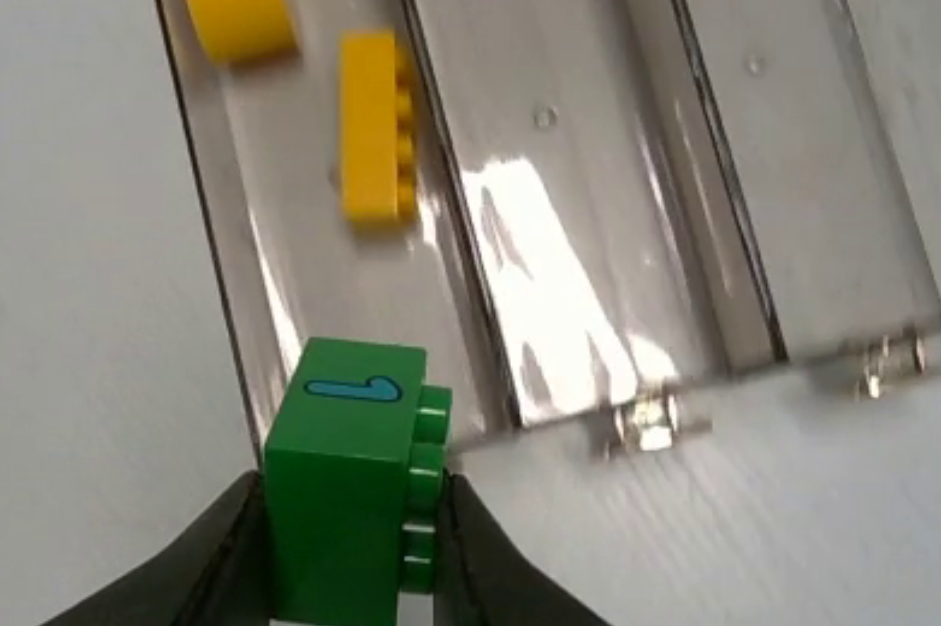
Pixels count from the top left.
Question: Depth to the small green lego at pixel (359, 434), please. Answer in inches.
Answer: 5.5 in or so.

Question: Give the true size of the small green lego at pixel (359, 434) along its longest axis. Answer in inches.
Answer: It's about 1.9 in long.

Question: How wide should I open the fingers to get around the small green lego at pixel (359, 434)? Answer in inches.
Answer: That'd be about 1.0 in.

